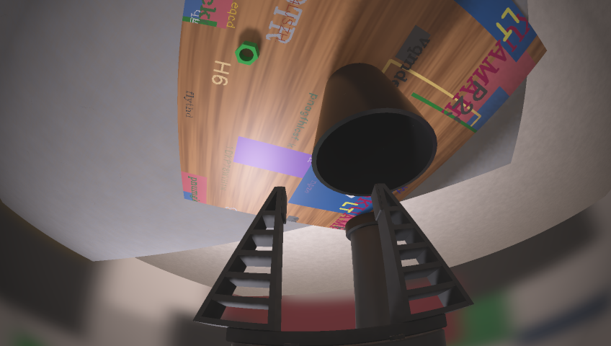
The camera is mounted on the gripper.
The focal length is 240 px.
Q: How far does the camera sit from the point at (x=192, y=68)? I need it in mm.
A: around 170 millimeters
Q: How far does the camera sit from the cup at (x=371, y=136)? I need it in mm.
A: around 197 millimeters
Q: How far does the camera sit from the nut at (x=243, y=57)? I need it in mm.
A: around 163 millimeters
Q: How far does the camera sit from the point at (x=128, y=94)? I need it in mm.
A: around 185 millimeters
Q: How far does the camera sit from the point at (x=99, y=237)? I need it in mm.
A: around 571 millimeters
